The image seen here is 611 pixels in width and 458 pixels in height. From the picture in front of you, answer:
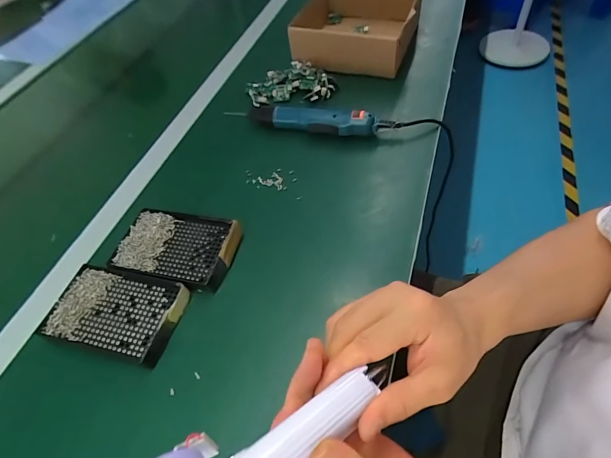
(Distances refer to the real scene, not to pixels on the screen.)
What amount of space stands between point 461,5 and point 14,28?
1393mm

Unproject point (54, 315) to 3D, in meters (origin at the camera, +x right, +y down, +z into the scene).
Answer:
(-0.275, 0.095, 0.403)

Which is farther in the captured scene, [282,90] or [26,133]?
[26,133]

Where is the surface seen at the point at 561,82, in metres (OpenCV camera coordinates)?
(1.255, -0.720, 1.666)

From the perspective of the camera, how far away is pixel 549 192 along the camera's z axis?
1.741 m

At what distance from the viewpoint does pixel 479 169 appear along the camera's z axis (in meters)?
1.615

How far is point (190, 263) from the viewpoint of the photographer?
1.396ft

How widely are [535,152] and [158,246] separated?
1.846 metres

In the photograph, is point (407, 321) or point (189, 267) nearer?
point (407, 321)

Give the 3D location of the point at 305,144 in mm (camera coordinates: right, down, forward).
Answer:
(1, -132, 548)

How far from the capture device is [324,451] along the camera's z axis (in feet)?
0.646

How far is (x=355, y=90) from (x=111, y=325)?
50.7 cm

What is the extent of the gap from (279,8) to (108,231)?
2.039ft

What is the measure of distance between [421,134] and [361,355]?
0.382 meters

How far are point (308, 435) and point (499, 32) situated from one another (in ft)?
7.501

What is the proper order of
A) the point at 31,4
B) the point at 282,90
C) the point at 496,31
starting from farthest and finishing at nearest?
the point at 496,31 > the point at 31,4 > the point at 282,90

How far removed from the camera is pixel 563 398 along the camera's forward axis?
0.302m

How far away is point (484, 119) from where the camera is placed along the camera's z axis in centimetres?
159.6

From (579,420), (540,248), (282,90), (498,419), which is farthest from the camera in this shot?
(282,90)

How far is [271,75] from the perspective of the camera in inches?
24.85

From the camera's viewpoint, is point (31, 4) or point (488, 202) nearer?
point (31, 4)

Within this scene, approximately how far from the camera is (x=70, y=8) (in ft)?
3.747

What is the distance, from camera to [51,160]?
66.22 inches
